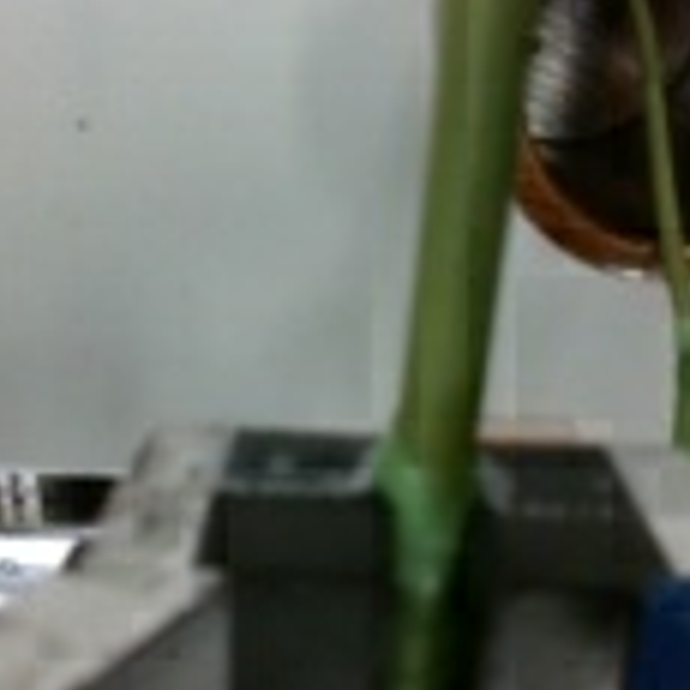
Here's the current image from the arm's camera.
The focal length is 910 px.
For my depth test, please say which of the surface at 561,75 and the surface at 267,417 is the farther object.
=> the surface at 267,417
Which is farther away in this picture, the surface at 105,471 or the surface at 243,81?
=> the surface at 105,471
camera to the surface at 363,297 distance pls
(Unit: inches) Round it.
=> roughly 14 inches
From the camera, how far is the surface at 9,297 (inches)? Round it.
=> roughly 14 inches
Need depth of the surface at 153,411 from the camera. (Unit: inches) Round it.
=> roughly 15 inches
